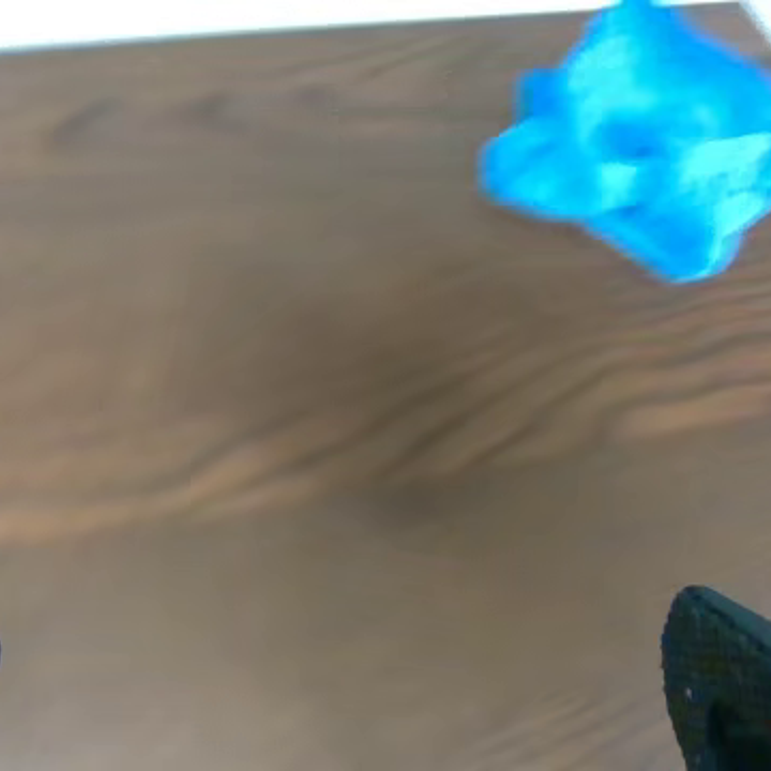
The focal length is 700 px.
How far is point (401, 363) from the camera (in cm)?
37.9
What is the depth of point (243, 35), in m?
0.49
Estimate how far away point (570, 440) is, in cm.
36.5
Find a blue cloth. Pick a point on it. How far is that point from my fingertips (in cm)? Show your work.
Where the fingertips would meet: pixel (320, 637), depth ≈ 9.5 cm
Blue cloth: pixel (658, 148), depth ≈ 40.4 cm
Ahead = object depth - fingertip depth = 40.4 - 9.5 = 30.9 cm
Right of the fingertips ≈ 19.7 cm
Down from the fingertips ≈ -17.2 cm
Total distance = sqrt(ahead^2 + right^2 + down^2) = sqrt(30.9^2 + 19.7^2 + (-17.2)^2) = 40.5 cm
